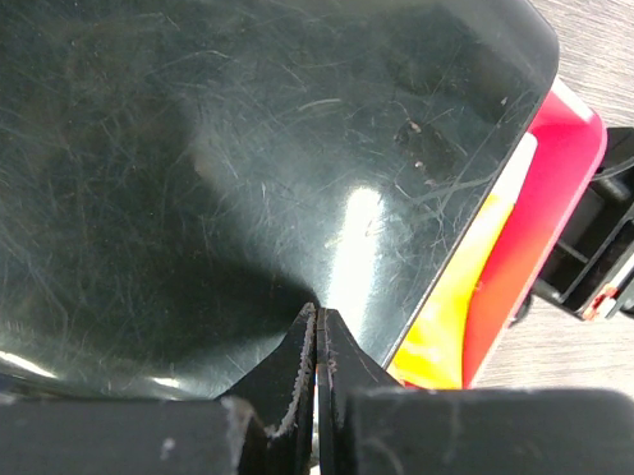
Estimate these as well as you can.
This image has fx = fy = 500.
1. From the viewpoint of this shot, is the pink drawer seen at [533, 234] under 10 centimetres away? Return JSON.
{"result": false}
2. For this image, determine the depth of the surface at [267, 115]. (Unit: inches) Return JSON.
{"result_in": 4.8}
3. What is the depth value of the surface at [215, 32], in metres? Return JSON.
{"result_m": 0.112}
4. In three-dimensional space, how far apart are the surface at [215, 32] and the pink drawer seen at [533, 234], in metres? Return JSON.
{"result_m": 0.178}
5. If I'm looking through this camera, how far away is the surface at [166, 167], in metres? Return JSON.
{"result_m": 0.116}
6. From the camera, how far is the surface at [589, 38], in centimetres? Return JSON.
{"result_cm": 40.1}
